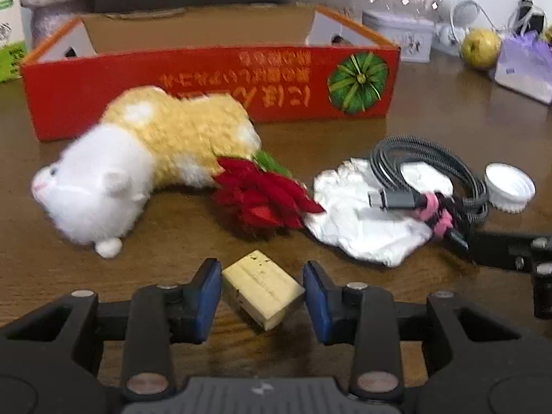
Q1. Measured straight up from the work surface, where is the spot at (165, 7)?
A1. 71 mm

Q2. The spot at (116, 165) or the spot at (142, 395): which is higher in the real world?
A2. The spot at (142, 395)

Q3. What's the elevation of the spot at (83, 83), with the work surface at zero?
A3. 51 mm

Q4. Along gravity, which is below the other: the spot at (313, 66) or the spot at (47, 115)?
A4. The spot at (47, 115)

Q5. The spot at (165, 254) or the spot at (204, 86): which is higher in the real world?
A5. The spot at (204, 86)

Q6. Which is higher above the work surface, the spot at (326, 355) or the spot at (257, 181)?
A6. The spot at (257, 181)

